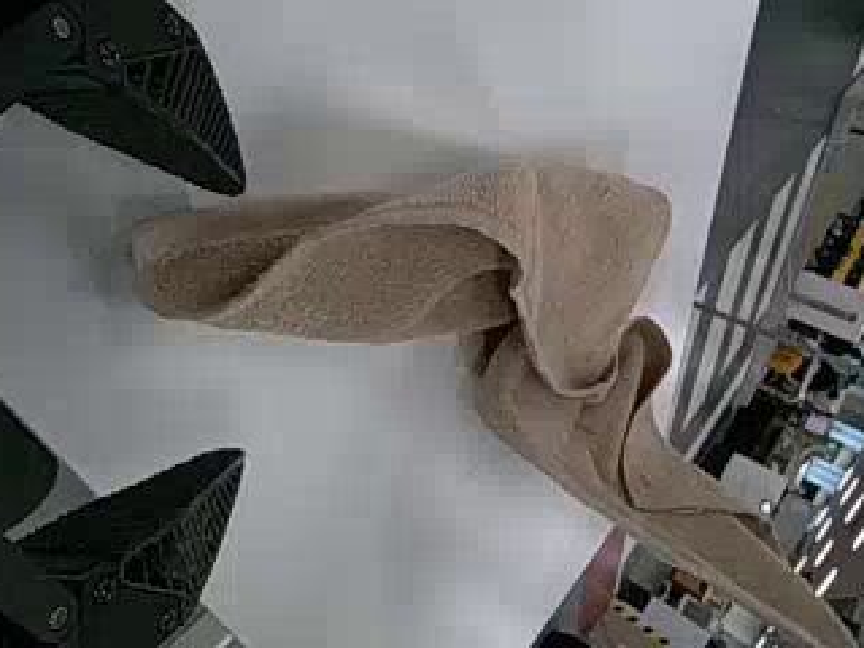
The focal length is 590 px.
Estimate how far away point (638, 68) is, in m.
0.391
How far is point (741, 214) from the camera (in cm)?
415.2
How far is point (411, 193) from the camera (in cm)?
26.7
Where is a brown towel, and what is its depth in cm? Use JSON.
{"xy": [368, 279], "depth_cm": 23.3}
